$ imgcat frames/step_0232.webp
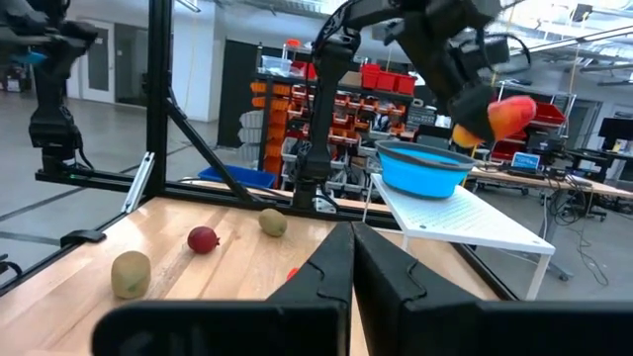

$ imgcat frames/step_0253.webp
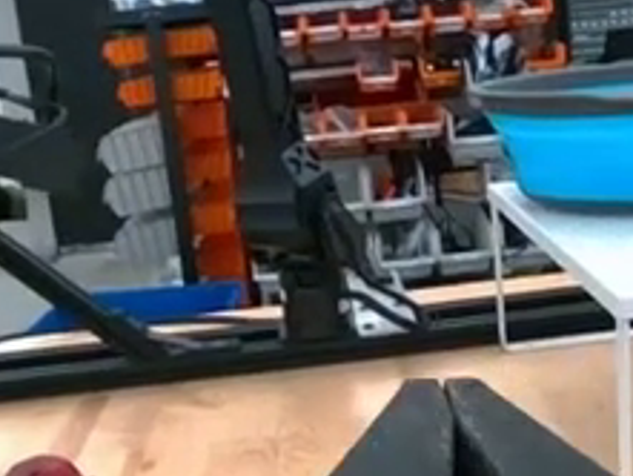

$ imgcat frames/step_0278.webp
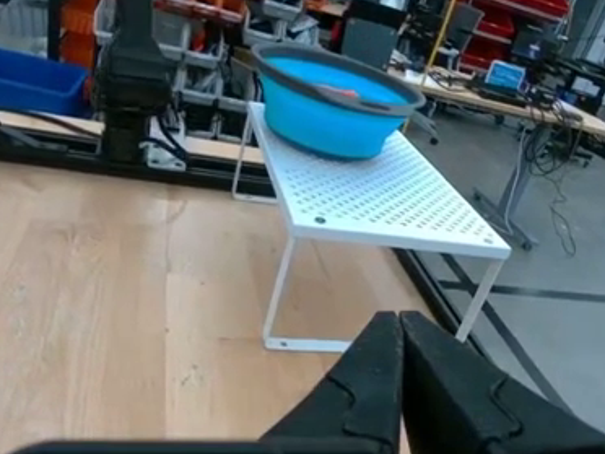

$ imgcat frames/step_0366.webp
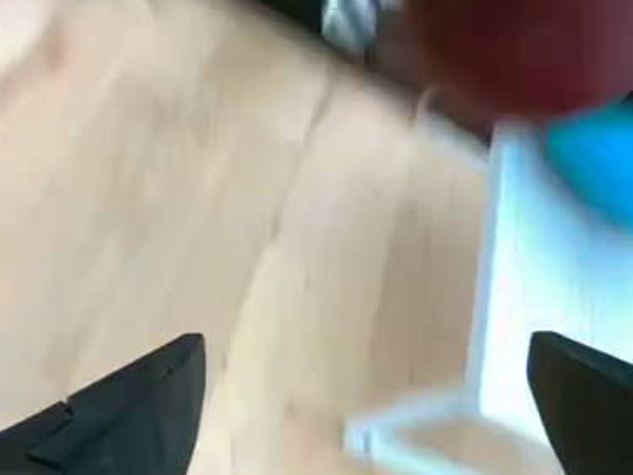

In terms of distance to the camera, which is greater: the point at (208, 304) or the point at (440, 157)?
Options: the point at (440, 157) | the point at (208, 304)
the point at (440, 157)
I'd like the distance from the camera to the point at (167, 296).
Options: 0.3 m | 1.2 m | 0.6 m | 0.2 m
0.3 m
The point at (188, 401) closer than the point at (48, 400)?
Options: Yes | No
Yes
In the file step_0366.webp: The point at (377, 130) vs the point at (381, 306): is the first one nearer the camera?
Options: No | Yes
No
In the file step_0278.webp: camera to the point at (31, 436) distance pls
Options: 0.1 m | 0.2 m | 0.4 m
0.4 m
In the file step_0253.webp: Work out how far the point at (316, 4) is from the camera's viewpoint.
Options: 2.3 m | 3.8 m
2.3 m
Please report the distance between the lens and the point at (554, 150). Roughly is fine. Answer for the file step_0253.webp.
0.6 m
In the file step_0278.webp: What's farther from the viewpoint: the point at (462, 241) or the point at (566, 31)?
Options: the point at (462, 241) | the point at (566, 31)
the point at (566, 31)
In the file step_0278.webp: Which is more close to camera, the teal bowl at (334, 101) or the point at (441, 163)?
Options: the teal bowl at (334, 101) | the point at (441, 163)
the teal bowl at (334, 101)
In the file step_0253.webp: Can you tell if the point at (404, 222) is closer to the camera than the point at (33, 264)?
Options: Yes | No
No
